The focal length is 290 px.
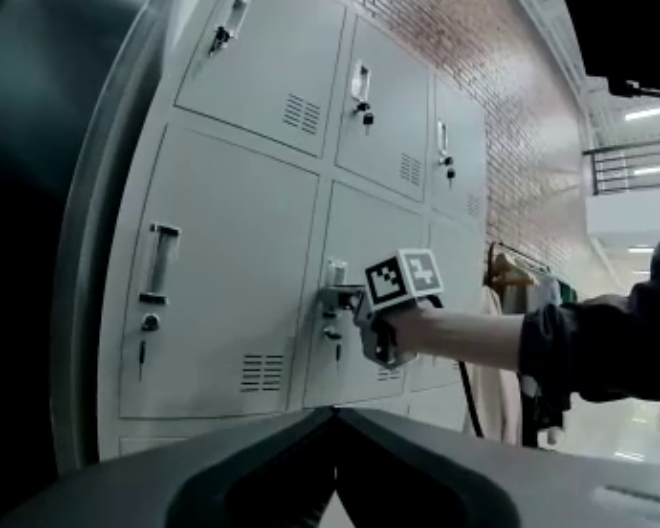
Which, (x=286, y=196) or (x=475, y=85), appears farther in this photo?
(x=475, y=85)

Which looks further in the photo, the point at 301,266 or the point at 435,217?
the point at 435,217

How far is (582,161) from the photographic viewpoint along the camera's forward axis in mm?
3411

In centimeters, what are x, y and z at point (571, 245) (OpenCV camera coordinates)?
(278.1, -22.9, 275.9)

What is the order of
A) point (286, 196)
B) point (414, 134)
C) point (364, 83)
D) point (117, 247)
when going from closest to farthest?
point (117, 247) → point (286, 196) → point (364, 83) → point (414, 134)

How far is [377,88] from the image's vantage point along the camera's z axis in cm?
59.0

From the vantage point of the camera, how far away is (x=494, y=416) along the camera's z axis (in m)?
1.00

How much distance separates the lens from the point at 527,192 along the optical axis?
2.02 meters

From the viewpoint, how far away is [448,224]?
0.72 meters

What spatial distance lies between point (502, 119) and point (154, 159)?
91.38 inches

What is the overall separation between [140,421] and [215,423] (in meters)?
0.11

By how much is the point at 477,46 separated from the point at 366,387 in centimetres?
245.2

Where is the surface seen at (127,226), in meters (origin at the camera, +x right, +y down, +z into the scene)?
(-0.266, -0.051, 0.335)

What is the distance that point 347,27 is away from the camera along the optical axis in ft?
1.79

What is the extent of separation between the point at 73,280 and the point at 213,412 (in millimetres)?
280

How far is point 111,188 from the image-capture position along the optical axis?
0.32 meters

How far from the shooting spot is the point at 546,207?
226.6 centimetres

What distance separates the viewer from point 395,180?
0.61m

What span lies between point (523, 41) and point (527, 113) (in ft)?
4.02

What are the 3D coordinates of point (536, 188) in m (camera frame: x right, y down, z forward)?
(1.787, -0.668, 2.153)

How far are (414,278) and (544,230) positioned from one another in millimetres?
2592

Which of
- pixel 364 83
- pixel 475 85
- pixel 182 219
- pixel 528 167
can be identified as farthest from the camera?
pixel 528 167

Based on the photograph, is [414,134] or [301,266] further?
[414,134]
